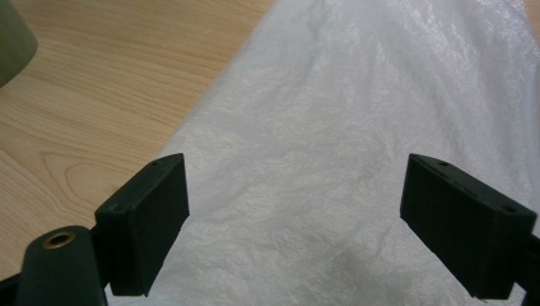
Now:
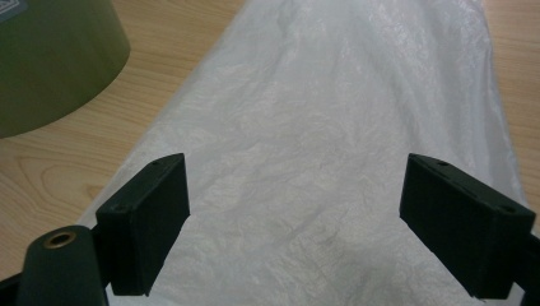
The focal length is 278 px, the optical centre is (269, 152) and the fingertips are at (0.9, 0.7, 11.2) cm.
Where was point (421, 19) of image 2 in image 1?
[460, 27]
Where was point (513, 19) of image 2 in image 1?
out of view
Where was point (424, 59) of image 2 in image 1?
[466, 70]
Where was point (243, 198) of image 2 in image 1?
[276, 208]
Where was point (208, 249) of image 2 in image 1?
[240, 261]
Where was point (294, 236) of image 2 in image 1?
[332, 251]
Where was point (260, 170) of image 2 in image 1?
[294, 179]
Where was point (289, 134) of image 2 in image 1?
[324, 143]
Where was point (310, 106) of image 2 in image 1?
[345, 114]
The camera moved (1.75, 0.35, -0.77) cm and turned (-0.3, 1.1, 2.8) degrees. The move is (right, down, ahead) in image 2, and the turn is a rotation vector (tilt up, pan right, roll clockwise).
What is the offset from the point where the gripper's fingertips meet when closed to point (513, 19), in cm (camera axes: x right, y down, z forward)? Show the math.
Same point in image 1: out of view, so can't triangulate
Estimated depth ≈ 22.3 cm
Right of the camera ≈ 19.8 cm
Down from the camera ≈ -10.7 cm
From the fingertips = (right, down, depth) - fingertips = (19.8, -10.7, 22.3) - (0.9, 0.7, 11.2) = (18.9, -11.4, 11.1) cm
Between the fingers? no
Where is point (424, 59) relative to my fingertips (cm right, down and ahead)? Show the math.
Same point in image 1: (466, 70)
Lens distortion: small
Corrected for the turn = (466, 70) rotated by (0.3, -1.1, -2.8) degrees = (454, 60)
Shift in x = 454 - 424 = 30 px
Pixels from centre = 454 - 269 = 185 px
Depth = (focal length · move right - pixels from centre · move ahead) / shift = (278 · 1.75 - 185 · (-0.77)) / 30 = (486.5 - (-142.45)) / 30 = 628.95 / 30 = 21.0 cm
Right of the camera ≈ 11.9 cm
Down from the camera ≈ -7.1 cm
From the fingertips = (right, down, depth) - fingertips = (11.9, -7.1, 21.0) - (0.9, 0.7, 11.2) = (11.0, -7.8, 9.8) cm
Between the fingers? no
